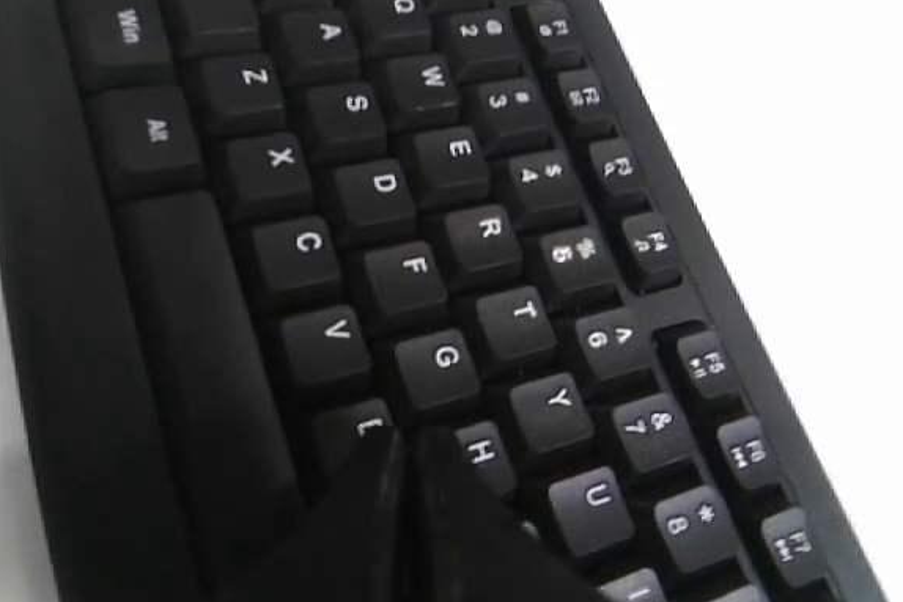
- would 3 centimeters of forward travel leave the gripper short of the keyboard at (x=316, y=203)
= yes
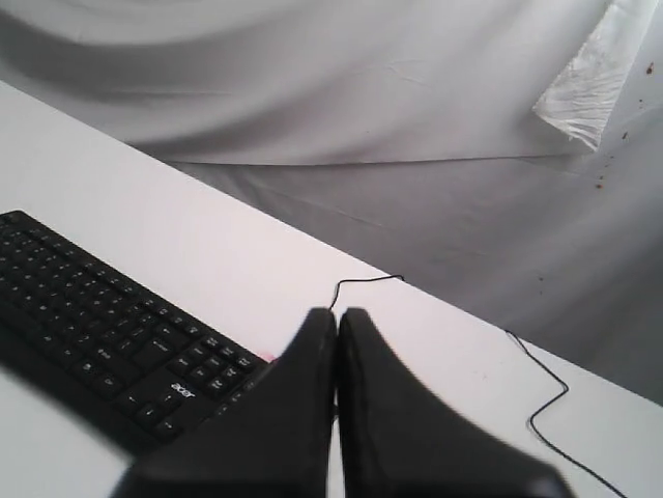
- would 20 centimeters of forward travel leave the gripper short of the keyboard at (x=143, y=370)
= yes
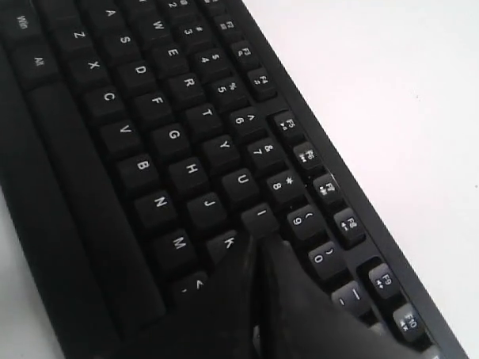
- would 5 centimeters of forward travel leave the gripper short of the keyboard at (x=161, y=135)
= yes
